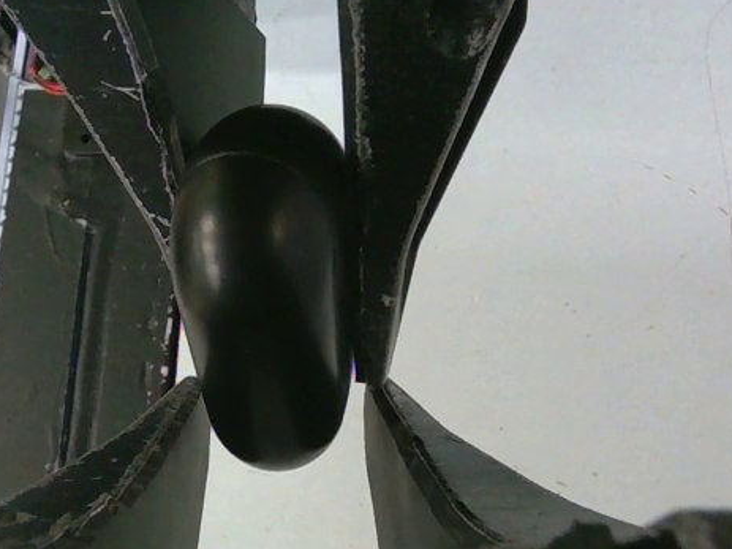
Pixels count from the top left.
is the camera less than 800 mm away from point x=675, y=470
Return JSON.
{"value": true}
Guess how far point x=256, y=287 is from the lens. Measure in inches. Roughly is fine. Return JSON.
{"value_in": 4}
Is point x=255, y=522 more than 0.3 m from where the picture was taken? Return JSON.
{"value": true}
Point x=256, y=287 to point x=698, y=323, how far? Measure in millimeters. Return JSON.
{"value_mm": 354}
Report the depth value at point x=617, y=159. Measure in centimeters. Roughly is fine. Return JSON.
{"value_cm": 41}
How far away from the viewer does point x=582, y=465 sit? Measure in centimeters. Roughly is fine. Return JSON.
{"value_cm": 37}
